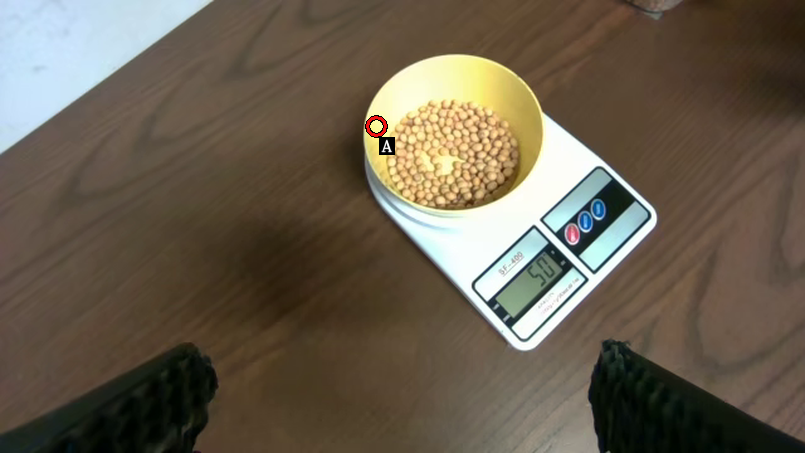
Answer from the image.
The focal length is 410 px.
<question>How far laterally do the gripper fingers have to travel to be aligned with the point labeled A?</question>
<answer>Looks like 21 millimetres left.</answer>
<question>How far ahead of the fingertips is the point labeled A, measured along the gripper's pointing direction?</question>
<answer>Roughly 229 millimetres.</answer>
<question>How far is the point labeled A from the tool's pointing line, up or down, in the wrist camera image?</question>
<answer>About 7 millimetres up.</answer>
